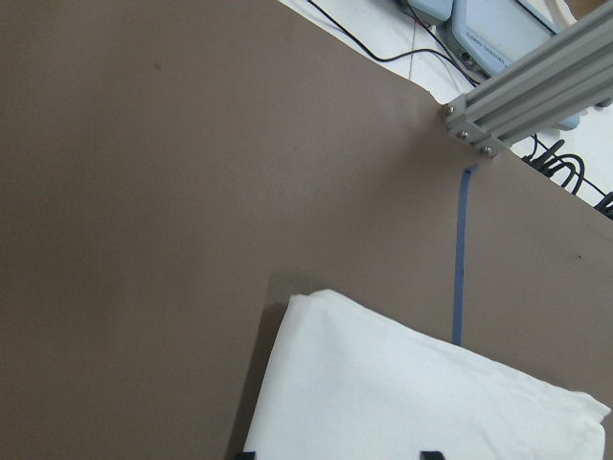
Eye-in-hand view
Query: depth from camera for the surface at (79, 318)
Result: 21.7 centimeters
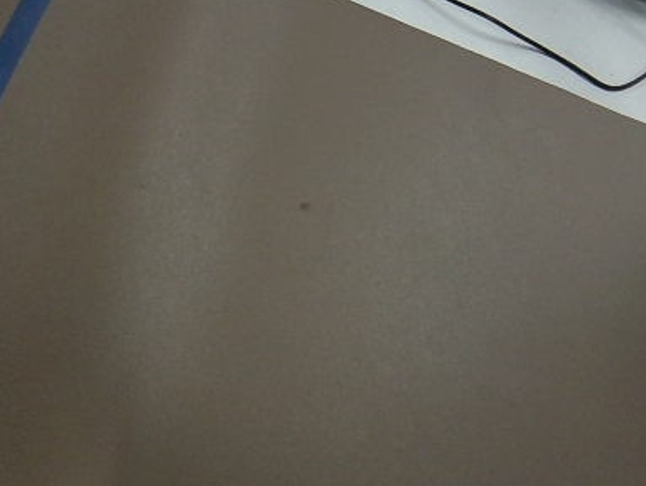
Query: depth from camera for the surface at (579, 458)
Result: 29.4 centimeters
